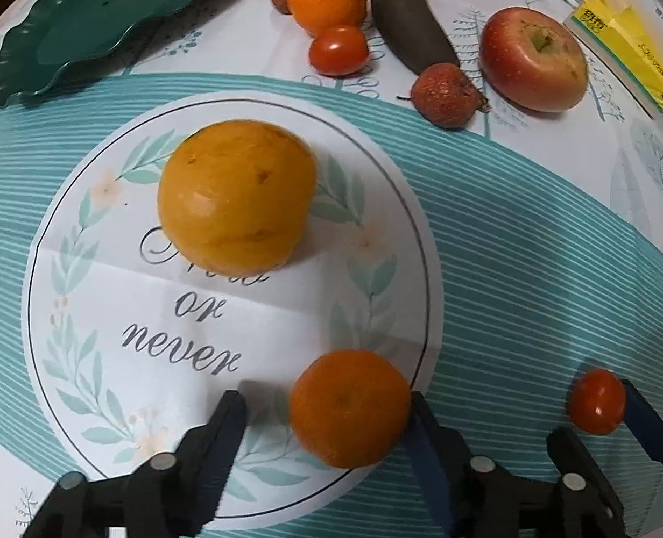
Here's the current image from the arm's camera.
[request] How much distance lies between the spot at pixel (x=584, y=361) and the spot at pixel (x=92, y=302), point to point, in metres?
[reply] 0.248 metres.
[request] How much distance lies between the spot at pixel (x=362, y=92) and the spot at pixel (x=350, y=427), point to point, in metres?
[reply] 0.152 metres.
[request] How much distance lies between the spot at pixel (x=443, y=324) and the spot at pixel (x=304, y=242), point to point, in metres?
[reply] 0.067 metres.
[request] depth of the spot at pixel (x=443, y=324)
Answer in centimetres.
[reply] 13.2 centimetres.
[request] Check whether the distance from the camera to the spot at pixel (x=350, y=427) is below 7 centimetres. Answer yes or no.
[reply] No.
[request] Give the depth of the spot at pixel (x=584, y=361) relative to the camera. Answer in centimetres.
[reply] 13.5 centimetres.
